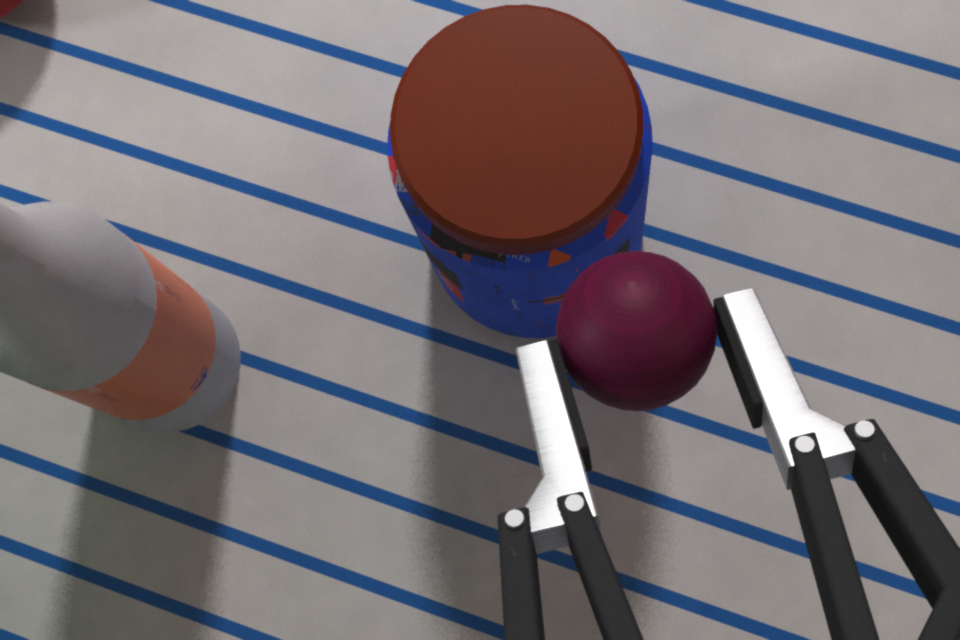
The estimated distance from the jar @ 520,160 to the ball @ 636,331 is 11 cm.
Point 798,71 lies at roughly 60 cm from the camera.
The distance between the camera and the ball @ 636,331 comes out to 36 cm.
